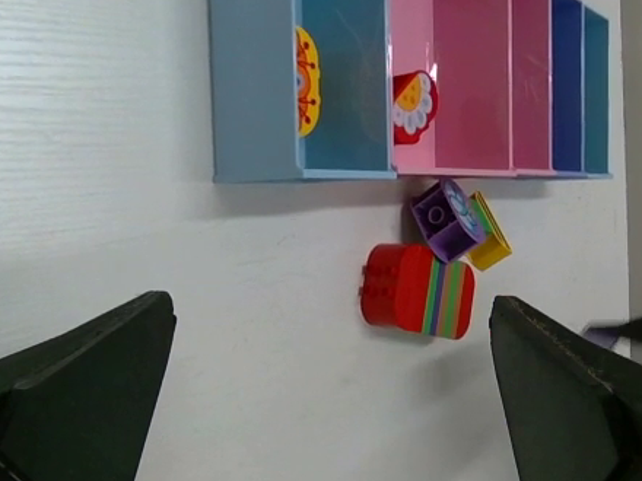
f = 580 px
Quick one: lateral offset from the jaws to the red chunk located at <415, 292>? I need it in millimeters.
Best guess: 52 millimeters to the right.

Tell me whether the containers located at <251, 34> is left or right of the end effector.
My answer: left.

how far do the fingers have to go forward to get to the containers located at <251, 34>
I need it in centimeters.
It's 19.0 centimeters.

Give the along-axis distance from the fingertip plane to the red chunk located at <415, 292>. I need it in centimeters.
It's 15.7 centimeters.

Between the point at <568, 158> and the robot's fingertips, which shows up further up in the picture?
In the picture, the point at <568, 158> appears further up.

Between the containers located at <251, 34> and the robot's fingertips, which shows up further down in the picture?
In the picture, the robot's fingertips appear further down.

